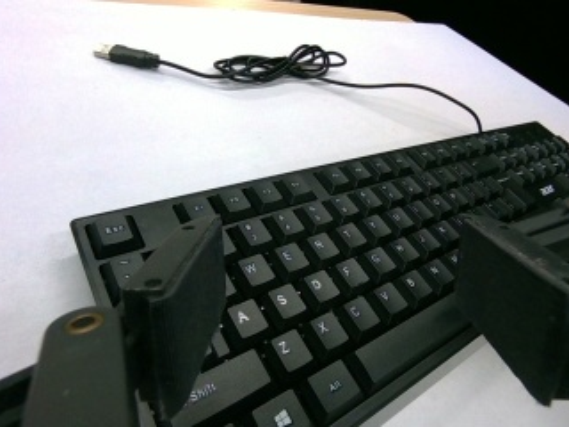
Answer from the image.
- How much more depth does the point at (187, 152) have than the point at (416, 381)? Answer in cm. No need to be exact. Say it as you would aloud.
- nine centimetres
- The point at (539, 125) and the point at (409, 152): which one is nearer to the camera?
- the point at (409, 152)
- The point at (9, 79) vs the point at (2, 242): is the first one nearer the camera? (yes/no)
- no
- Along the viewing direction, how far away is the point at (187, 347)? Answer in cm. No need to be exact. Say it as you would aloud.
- eight centimetres
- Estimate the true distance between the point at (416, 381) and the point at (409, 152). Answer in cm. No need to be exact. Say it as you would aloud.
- seventeen centimetres
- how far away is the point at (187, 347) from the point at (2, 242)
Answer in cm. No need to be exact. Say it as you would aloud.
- fourteen centimetres
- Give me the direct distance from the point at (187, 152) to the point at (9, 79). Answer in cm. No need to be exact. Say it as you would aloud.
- twelve centimetres
